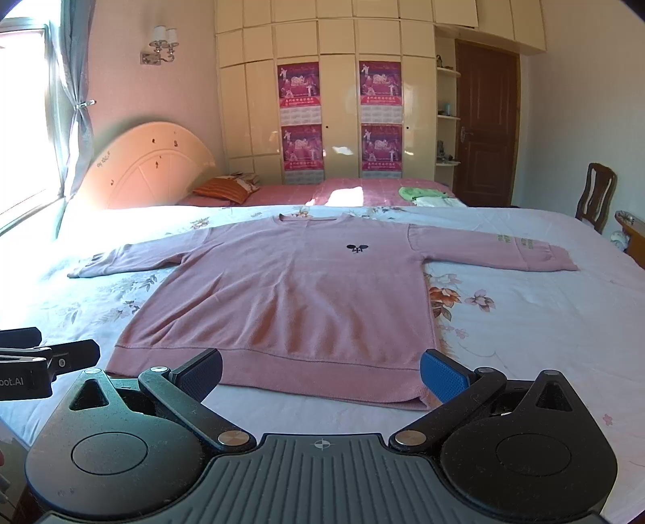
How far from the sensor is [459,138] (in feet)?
9.152

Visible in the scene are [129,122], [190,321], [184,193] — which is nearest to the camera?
[190,321]

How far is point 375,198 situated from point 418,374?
1594 mm

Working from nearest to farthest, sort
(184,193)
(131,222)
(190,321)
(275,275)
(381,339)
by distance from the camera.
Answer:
1. (381,339)
2. (190,321)
3. (275,275)
4. (131,222)
5. (184,193)

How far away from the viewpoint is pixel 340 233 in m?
0.639

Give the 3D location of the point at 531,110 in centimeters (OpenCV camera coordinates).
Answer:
(232.5, -189.2, 237.0)

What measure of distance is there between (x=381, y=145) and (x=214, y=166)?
153.4 centimetres

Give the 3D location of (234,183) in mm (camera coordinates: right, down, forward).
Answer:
(-672, -725, 2126)

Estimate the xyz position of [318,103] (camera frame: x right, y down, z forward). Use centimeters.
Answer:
(-4.4, -159.2, 240.5)

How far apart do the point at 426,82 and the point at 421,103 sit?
22.3 cm

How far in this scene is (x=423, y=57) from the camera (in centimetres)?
206.0

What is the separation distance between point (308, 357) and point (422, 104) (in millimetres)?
2761

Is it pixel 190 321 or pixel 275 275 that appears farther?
pixel 275 275

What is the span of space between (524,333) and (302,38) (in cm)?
285.8

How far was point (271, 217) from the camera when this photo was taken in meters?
0.763

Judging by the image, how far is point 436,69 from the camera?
211.0cm

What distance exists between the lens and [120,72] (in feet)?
3.784

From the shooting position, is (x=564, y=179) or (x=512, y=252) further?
(x=564, y=179)

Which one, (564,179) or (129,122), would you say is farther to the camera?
(564,179)

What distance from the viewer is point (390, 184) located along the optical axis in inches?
82.77

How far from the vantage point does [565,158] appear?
6.565ft

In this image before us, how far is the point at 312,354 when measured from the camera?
0.341 m

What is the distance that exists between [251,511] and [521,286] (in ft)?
1.719
